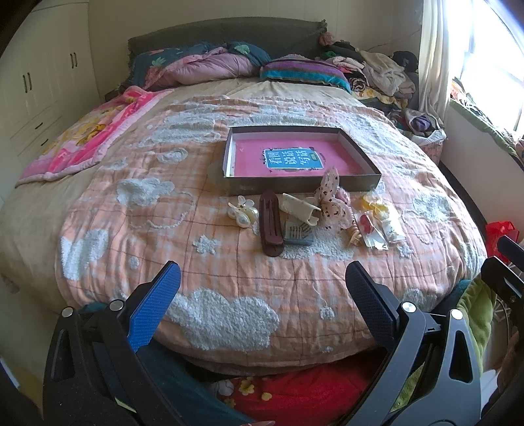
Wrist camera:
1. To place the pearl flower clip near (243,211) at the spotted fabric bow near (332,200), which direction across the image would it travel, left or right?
right
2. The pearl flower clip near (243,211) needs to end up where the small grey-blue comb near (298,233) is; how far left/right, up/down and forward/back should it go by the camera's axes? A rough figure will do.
3 inches right, 1 inch down, 1 inch back
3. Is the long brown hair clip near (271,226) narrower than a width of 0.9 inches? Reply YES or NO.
NO
